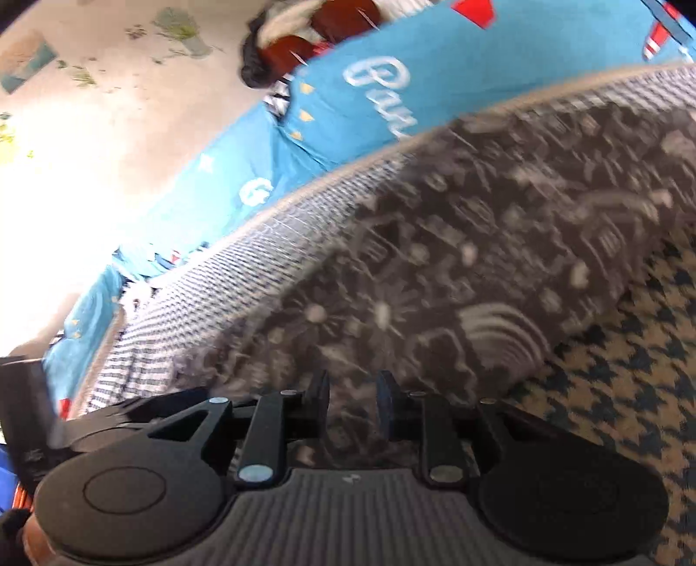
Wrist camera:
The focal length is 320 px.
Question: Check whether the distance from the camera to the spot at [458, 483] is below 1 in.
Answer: No.

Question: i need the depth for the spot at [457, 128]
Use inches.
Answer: 8.0 in.

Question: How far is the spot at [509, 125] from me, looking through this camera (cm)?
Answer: 19.3 cm.

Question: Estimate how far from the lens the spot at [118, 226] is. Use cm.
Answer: 106.8 cm.

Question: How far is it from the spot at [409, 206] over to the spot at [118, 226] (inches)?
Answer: 53.1 in.

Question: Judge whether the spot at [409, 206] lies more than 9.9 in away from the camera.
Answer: No.

